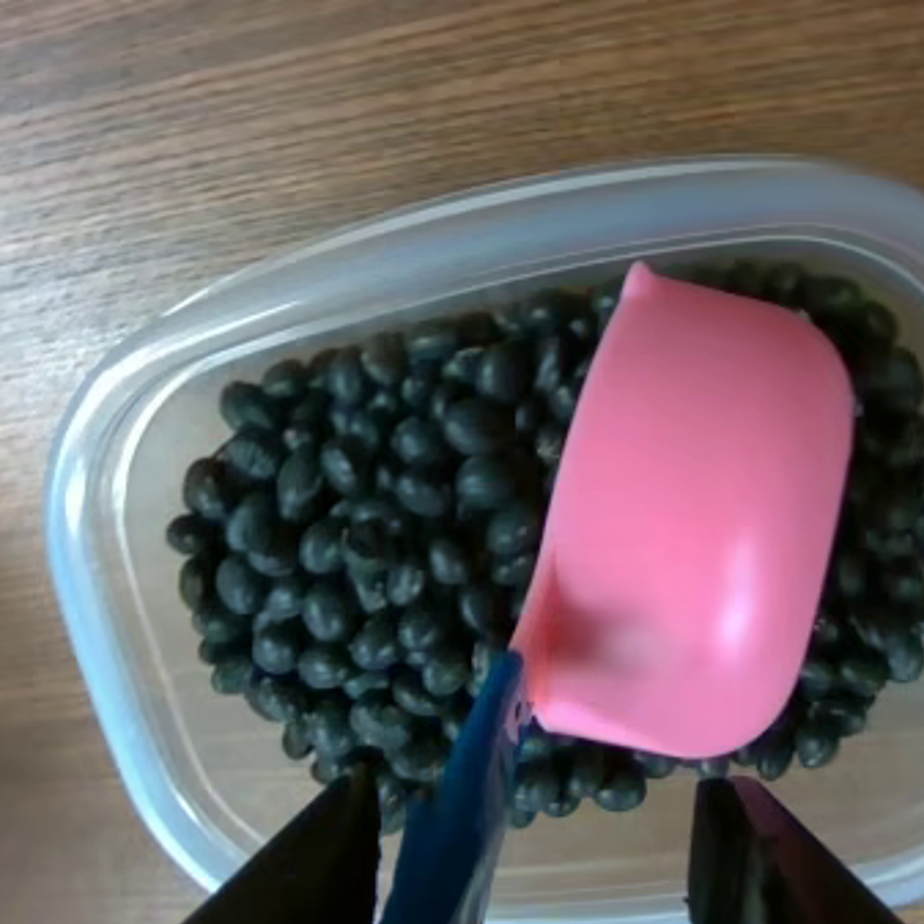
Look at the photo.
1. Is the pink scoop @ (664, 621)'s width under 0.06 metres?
Yes.
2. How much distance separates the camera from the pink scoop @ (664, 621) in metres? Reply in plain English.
It's 0.12 metres away.
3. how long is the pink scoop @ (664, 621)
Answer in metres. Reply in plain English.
0.06 metres.
